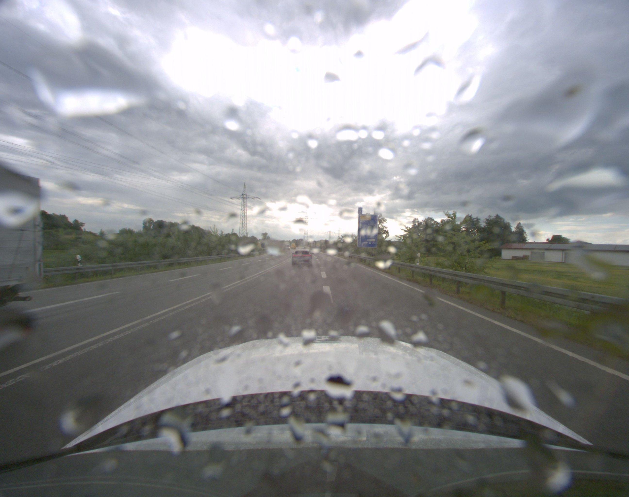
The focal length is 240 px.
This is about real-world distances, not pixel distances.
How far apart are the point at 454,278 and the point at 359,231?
25.3m

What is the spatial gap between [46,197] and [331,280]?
9.64 m

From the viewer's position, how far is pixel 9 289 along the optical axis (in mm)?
5337

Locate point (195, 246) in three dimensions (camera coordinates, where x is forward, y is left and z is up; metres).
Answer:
(31.38, 16.39, 0.03)

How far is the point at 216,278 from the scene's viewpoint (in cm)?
1245

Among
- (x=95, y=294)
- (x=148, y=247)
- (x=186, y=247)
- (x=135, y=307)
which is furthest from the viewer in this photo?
(x=186, y=247)

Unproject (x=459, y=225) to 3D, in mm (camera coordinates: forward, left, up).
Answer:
(18251, -10886, 1631)

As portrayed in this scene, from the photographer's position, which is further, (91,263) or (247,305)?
(91,263)

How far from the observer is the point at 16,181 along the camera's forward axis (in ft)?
17.3

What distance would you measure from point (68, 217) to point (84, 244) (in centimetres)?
81

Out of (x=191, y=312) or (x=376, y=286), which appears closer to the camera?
(x=191, y=312)

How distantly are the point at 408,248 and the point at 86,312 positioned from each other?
26.4 meters

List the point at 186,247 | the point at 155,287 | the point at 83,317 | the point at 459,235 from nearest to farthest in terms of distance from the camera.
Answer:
the point at 83,317, the point at 155,287, the point at 459,235, the point at 186,247

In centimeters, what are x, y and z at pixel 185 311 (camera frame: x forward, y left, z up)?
(599, 340, -161)

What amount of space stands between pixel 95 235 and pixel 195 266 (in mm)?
16187

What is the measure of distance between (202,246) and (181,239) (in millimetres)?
2944

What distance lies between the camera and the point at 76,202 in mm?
6561

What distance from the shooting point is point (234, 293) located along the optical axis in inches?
330

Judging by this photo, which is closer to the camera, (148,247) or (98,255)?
(98,255)

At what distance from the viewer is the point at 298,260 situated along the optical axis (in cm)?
1861

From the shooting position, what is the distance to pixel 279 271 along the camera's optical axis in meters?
15.9

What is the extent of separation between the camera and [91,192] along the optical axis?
6.95 m

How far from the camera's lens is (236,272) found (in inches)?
629
